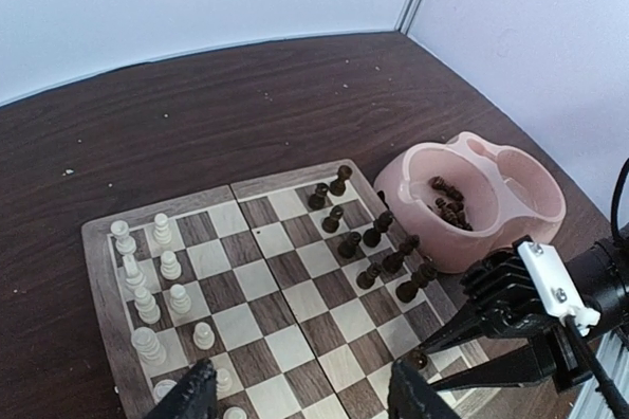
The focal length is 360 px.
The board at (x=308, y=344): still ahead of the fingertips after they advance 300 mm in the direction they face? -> no
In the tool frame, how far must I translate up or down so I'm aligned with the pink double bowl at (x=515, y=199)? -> down 76 mm
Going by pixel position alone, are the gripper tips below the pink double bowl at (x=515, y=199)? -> yes
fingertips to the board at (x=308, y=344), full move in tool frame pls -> right 4 mm, down 121 mm and forward 121 mm
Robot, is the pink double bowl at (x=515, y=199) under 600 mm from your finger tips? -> yes
